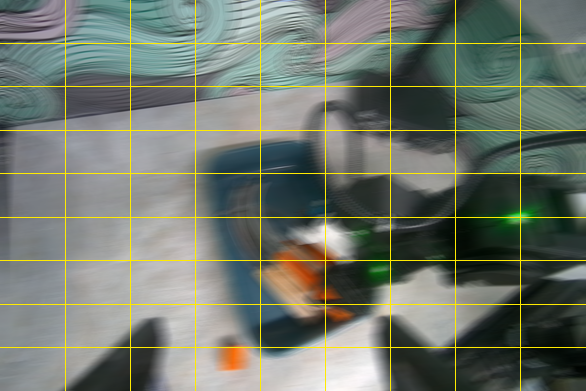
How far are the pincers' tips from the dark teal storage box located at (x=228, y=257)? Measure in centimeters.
27.7
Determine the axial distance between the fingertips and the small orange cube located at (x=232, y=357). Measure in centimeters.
13.6
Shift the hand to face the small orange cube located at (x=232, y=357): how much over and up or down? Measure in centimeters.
left by 5.8 and down by 27.0
